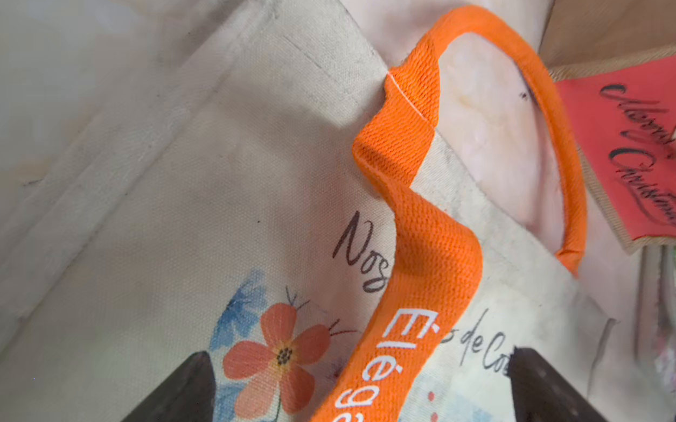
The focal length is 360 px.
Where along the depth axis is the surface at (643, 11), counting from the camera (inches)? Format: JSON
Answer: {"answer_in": 9.4}
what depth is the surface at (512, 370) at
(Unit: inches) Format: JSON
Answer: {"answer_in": 3.6}
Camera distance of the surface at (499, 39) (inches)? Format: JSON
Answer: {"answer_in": 10.0}
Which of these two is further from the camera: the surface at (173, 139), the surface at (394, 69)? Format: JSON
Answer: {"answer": "surface at (394, 69)"}
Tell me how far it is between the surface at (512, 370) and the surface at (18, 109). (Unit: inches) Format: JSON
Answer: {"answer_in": 6.0}
